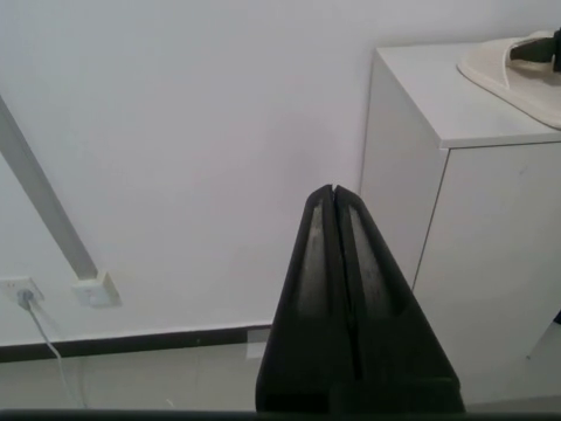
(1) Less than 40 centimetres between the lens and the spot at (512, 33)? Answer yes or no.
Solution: No
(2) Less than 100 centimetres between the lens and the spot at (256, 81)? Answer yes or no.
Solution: Yes
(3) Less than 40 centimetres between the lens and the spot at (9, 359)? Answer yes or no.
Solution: No
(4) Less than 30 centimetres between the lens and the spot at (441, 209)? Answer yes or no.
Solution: No
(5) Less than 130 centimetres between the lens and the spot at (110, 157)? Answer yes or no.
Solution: Yes
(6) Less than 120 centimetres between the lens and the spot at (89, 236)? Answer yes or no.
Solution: Yes
